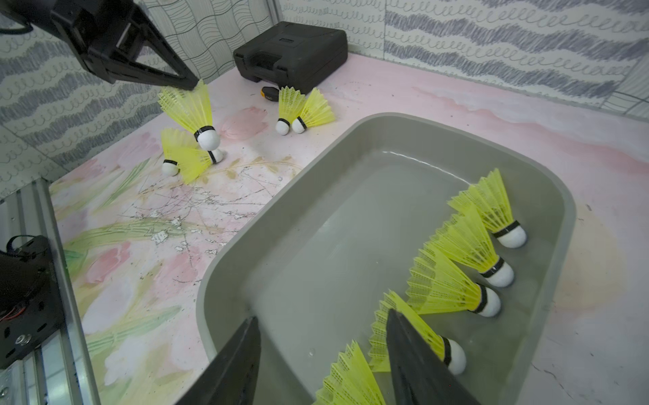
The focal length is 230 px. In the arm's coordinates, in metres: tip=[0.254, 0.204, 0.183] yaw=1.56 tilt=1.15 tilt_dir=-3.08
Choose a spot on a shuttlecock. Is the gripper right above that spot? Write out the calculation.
Shuttlecock: at (485, 194)
Going straight down, the gripper lands at: (344, 365)
Error right in the picture ≈ 0.162 m
Error up in the picture ≈ 0.140 m
Picture right, in the arm's axes = (cos(yaw), sin(yaw)) = (cos(1.56), sin(1.56)) = (0.011, 1.000)
Picture up, in the arm's axes = (-sin(yaw), cos(yaw)) = (-1.000, 0.011)
Move = error right · picture right + error up · picture up = 0.162 · (0.011, 1.000) + 0.140 · (-1.000, 0.011) = (-0.138, 0.164) m
Goal = tip + move = (0.254, 0.204) + (-0.138, 0.164) = (0.116, 0.368) m
Length of the move = √((-0.138)² + 0.164²) = 0.214 m
Lined up (within 0.02 m)? 0.214 ≥ 0.02, so no
